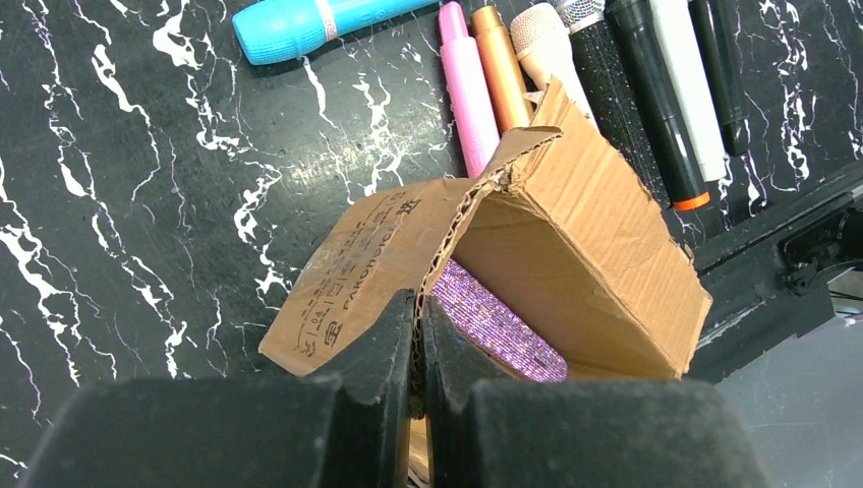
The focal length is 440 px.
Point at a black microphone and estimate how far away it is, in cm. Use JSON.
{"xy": [654, 86], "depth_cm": 41.5}
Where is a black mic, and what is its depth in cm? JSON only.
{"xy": [610, 94], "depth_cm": 40.4}
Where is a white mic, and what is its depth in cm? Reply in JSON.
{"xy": [696, 88], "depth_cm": 43.1}
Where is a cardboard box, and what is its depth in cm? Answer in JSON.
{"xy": [553, 229], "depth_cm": 23.9}
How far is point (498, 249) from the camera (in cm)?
29.0
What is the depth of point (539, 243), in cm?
25.7
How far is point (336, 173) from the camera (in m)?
0.375
